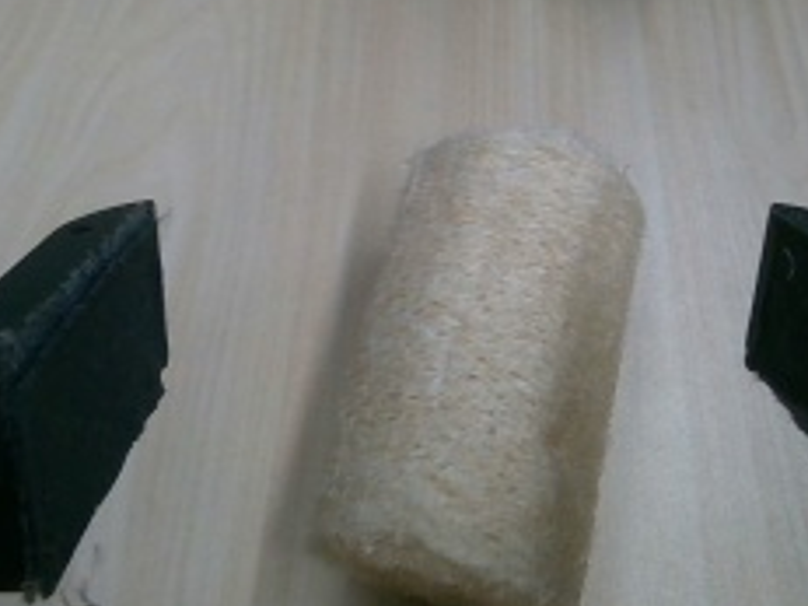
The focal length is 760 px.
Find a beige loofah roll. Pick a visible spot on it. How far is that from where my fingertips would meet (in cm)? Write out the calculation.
Where the fingertips would meet: at (456, 247), depth ≈ 11.4 cm
Beige loofah roll: at (459, 495), depth ≈ 11.1 cm
Forward = object depth − fingertip depth = 11.1 − 11.4 = -0.3 cm
Right of the fingertips ≈ 0.0 cm
Down from the fingertips ≈ 3.6 cm
Distance = √(forward² + right² + down²) = √((-0.3)² + 0.0² + 3.6²) = 3.6 cm
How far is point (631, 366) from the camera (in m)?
0.172
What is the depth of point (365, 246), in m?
0.187
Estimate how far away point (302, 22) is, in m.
0.226
